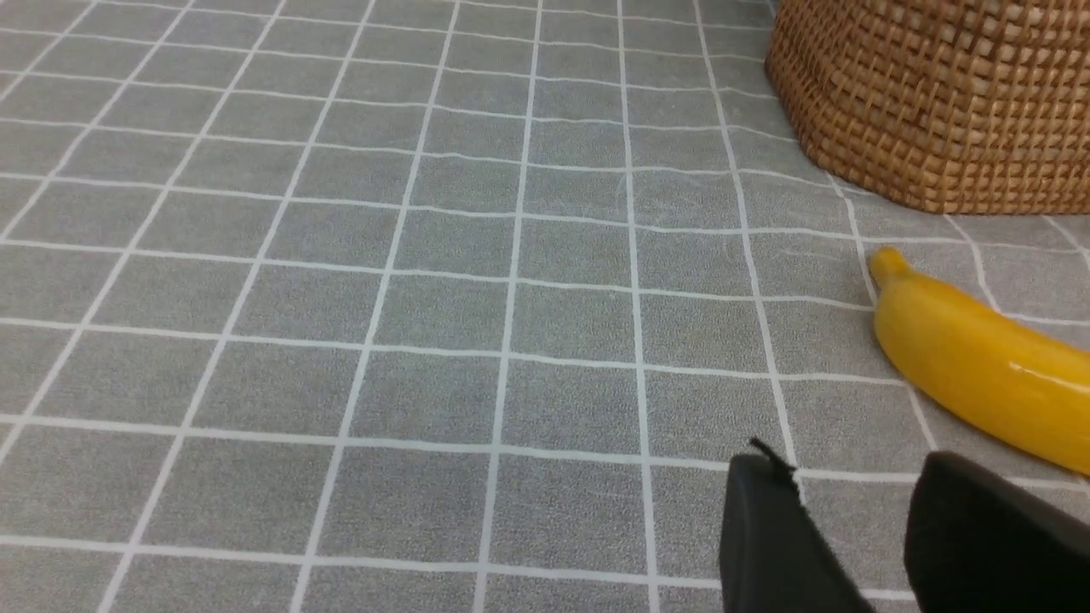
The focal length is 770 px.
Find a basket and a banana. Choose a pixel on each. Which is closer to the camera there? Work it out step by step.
Basket: pixel (932, 88), depth ≈ 30.8 cm
Banana: pixel (1001, 373), depth ≈ 23.9 cm
Compare the depths: 23.9 < 30.8
Closer to the camera: banana
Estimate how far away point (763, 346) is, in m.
0.275
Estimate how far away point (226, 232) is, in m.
0.296
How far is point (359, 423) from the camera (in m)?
0.238
